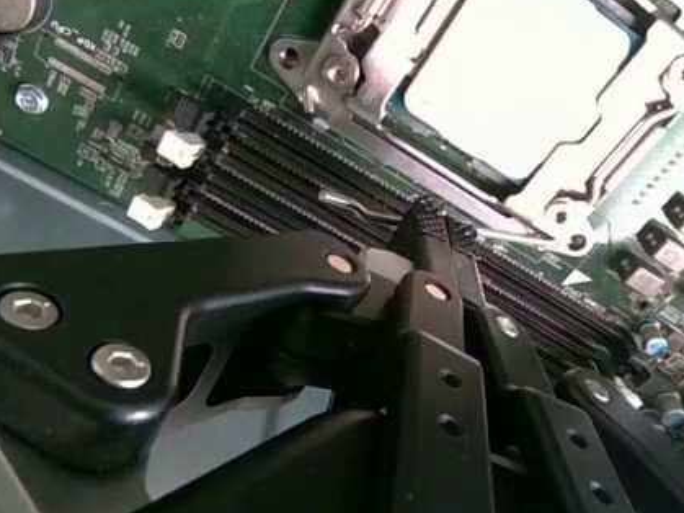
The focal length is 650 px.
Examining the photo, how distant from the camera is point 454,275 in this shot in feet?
0.438

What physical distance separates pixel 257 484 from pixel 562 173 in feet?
0.414

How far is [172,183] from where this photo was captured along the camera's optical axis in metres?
0.165

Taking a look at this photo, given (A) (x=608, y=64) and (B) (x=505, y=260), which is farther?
(B) (x=505, y=260)

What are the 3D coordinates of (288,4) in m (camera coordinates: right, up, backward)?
(-0.013, 0.060, -0.158)

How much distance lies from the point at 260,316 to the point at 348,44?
3.26 inches

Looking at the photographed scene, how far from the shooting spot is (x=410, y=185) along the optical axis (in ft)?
0.581

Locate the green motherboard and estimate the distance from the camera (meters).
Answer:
[106, 98], 0.175 meters

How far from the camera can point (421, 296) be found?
0.371ft

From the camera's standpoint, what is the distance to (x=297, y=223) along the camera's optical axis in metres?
0.184

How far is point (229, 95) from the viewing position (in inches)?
6.73

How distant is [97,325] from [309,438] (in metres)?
0.029

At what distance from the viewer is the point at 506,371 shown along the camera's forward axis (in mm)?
106

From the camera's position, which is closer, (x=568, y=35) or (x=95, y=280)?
(x=95, y=280)

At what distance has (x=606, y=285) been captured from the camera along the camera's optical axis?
189 millimetres

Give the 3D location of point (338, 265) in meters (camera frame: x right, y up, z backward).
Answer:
(0.000, -0.002, -0.113)

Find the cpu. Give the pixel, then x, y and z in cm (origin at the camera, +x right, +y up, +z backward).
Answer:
(516, 51), at (4.1, 4.8, -15.1)

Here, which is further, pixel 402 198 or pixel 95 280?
pixel 402 198

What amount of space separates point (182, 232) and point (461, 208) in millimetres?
81
